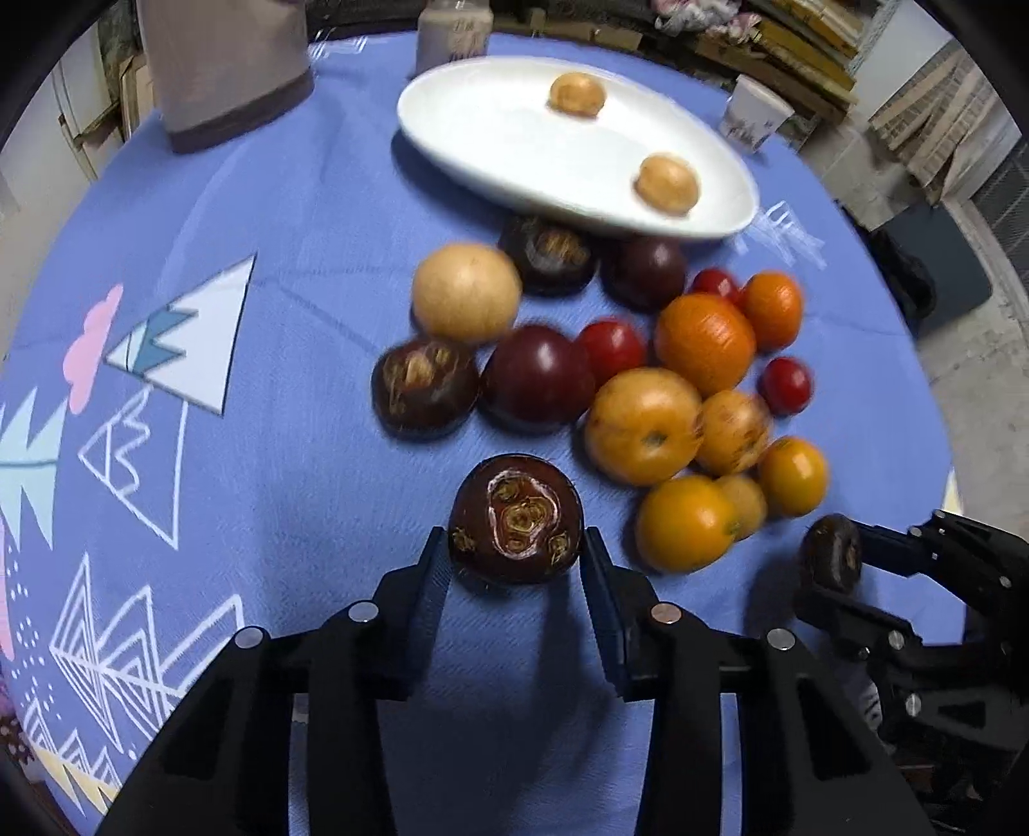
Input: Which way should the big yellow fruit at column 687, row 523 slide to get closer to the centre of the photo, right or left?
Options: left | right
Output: left
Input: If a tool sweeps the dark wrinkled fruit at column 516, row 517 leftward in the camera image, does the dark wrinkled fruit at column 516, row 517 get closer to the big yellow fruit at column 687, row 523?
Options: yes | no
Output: no
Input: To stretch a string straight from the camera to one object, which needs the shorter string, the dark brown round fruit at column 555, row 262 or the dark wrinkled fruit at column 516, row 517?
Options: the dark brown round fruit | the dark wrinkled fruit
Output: the dark wrinkled fruit
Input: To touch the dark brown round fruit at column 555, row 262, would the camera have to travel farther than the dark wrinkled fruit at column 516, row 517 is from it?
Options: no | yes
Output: yes
